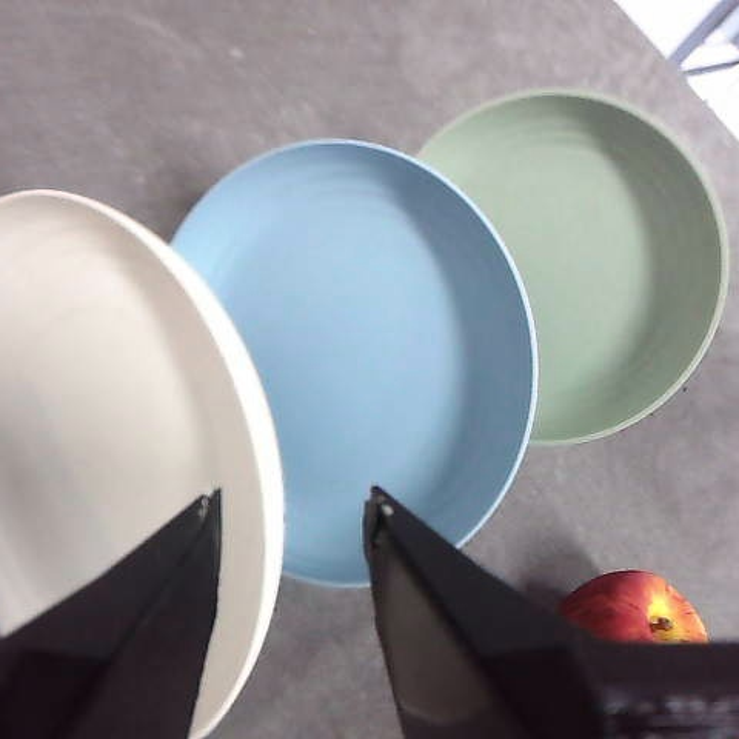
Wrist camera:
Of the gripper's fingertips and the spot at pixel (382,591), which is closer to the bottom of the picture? the spot at pixel (382,591)
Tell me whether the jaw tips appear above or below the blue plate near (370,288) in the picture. below
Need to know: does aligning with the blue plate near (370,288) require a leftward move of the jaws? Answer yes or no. no
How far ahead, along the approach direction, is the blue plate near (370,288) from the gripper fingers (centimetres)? ~20.0 cm
